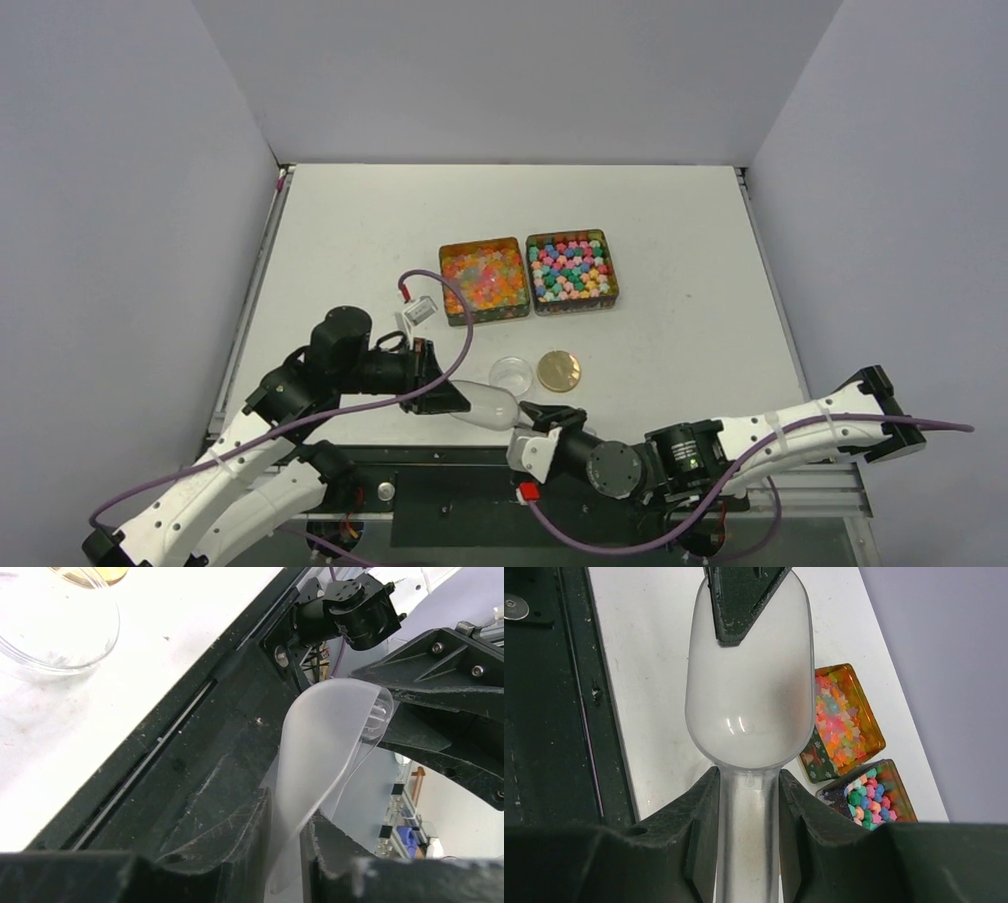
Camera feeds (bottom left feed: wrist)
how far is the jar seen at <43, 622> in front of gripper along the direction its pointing 163 mm.
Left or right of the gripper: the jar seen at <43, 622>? Left.
